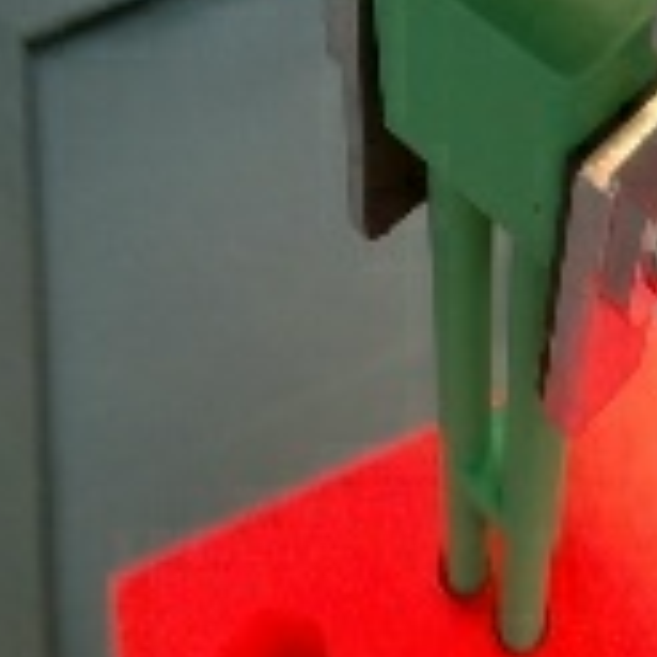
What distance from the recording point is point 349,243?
1.230ft

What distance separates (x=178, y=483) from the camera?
0.327 metres

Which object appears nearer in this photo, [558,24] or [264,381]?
[558,24]

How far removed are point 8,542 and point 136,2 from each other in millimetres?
282

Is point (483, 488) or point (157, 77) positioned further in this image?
point (157, 77)

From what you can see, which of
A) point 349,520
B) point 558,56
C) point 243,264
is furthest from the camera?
point 243,264

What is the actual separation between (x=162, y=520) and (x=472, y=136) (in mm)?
224

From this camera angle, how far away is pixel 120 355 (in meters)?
0.370

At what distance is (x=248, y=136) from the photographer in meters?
0.429

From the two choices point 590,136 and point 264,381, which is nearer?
point 590,136

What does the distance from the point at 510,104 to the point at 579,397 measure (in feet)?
0.131

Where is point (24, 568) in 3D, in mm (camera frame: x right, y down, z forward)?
(-108, 65, 308)

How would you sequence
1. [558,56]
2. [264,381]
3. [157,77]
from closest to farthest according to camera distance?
1. [558,56]
2. [264,381]
3. [157,77]

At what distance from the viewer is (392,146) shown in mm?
147

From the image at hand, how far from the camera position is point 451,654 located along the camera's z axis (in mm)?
213

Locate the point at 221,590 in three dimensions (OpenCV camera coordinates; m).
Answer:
(-0.030, 0.056, 0.240)

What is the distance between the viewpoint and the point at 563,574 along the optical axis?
217 millimetres

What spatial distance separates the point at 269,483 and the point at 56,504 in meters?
0.086

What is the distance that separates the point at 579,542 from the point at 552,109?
0.431 ft

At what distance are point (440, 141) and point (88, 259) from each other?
30.3 cm

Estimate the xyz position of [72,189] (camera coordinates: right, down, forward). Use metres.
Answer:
(-0.124, -0.050, 0.436)

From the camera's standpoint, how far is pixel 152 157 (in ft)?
1.432

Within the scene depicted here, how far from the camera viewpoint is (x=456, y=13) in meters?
0.115
